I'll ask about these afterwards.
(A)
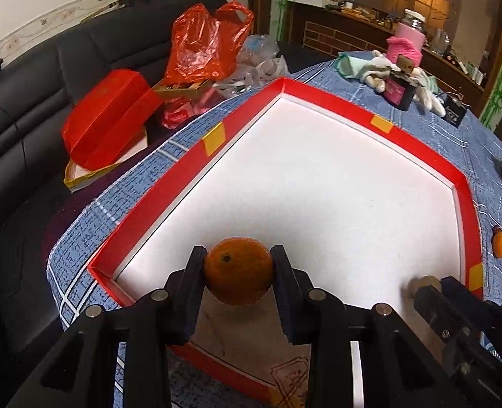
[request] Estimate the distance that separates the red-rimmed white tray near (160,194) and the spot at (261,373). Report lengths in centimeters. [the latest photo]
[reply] 11.9 cm
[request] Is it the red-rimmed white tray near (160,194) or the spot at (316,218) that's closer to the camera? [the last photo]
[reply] The red-rimmed white tray near (160,194)
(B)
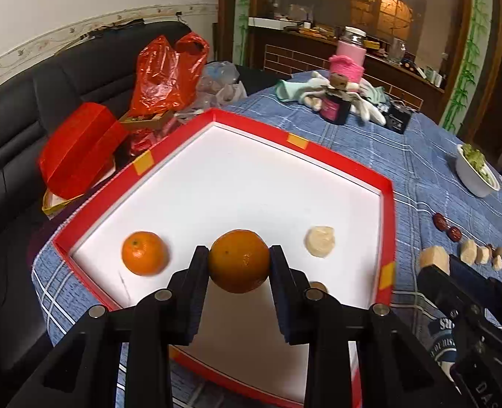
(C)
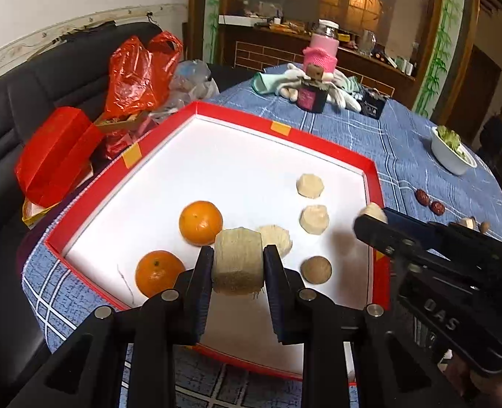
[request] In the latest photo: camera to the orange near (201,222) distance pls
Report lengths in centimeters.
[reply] 15.7 cm
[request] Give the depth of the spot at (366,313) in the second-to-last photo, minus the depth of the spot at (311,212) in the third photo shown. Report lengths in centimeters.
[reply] -12.7 cm
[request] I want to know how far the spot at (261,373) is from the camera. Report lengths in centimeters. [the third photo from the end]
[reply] 9.7 cm
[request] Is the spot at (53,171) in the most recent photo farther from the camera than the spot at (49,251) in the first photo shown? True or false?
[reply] True
